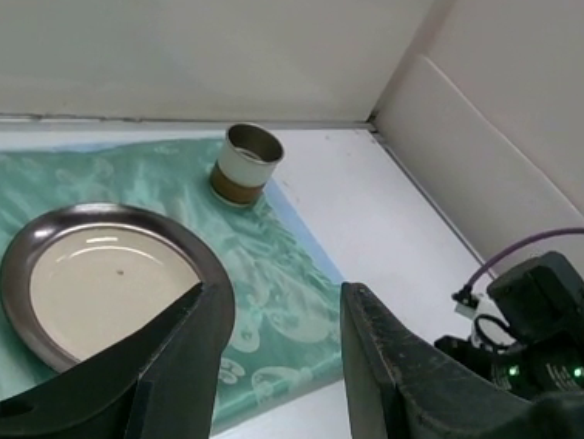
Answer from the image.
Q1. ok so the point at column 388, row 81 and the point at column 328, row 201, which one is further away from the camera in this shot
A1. point at column 388, row 81

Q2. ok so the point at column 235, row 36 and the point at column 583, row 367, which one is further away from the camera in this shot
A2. point at column 235, row 36

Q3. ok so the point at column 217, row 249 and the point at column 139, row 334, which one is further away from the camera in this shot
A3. point at column 217, row 249

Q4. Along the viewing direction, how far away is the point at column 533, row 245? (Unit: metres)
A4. 0.923

